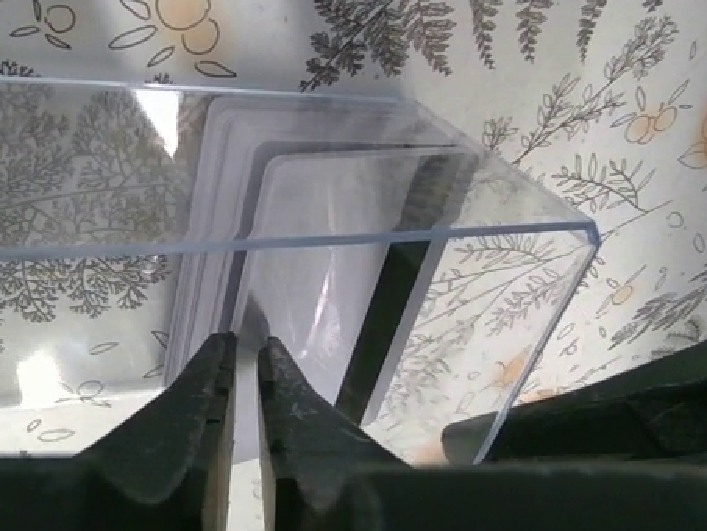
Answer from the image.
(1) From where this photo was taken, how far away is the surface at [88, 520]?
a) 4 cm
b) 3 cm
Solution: a
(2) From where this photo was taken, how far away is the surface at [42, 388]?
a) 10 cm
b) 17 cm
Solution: b
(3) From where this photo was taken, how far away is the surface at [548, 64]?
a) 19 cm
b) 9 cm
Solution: a
